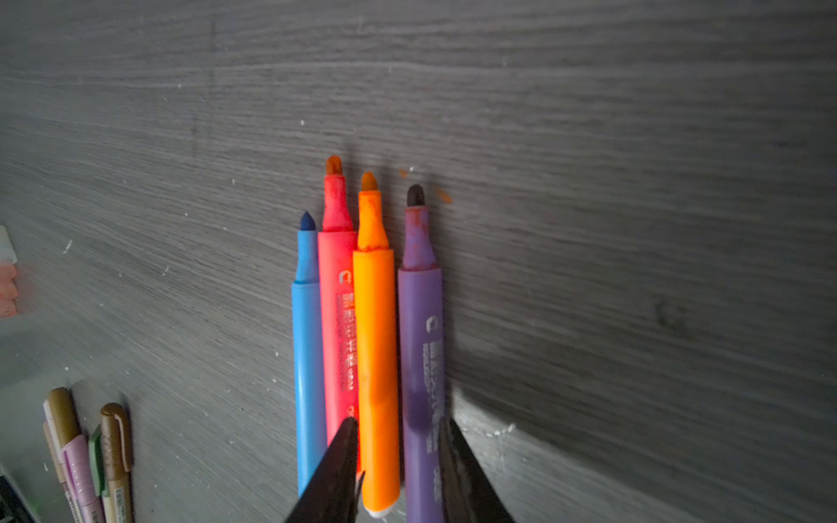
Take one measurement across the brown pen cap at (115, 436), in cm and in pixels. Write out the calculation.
True size ≈ 6.2 cm
Edge pixels: (113, 402), (119, 479)
Size in pixels = √((119 − 113)² + (479 − 402)²) = 77 px
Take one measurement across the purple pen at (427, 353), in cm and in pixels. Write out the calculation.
True size ≈ 1.5 cm
Edge pixels: (400, 354), (443, 353)
Size in pixels = √((443 − 400)² + (354 − 353)²) = 43 px
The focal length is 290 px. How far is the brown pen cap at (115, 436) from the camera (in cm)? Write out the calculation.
Depth = focal length × true size / size in pixels = 290 × 6.2 / 77 = 23.4 cm
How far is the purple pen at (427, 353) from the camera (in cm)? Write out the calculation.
Depth = focal length × true size / size in pixels = 290 × 1.5 / 43 = 10.1 cm
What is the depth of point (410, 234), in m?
0.10
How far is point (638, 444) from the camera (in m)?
0.09
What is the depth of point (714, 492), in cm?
8.0
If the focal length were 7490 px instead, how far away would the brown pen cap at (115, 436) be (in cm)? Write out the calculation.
Depth = focal length × true size / size in pixels = 7490 × 6.2 / 77 = 603.1 cm
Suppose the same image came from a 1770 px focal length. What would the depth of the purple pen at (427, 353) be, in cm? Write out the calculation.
Depth = focal length × true size / size in pixels = 1770 × 1.5 / 43 = 61.7 cm
